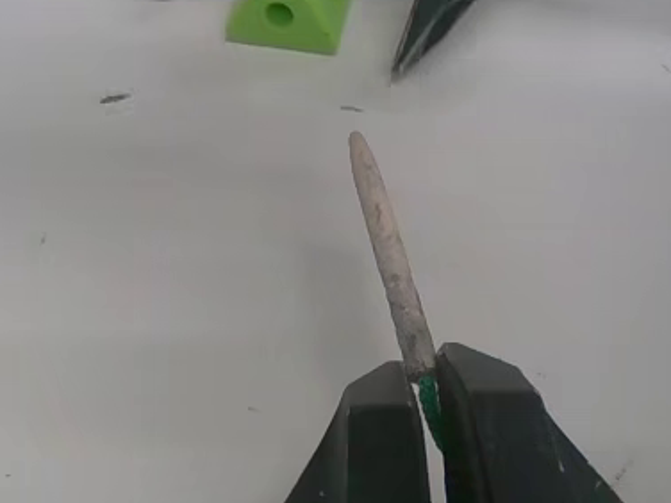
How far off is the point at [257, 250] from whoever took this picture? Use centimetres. about 15.9 cm
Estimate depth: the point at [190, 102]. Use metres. about 0.188 m
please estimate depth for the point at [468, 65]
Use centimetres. about 20.1 cm
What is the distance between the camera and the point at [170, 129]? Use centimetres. about 18.2 cm
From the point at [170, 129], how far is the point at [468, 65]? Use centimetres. about 8.4 cm
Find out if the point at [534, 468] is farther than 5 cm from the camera yep
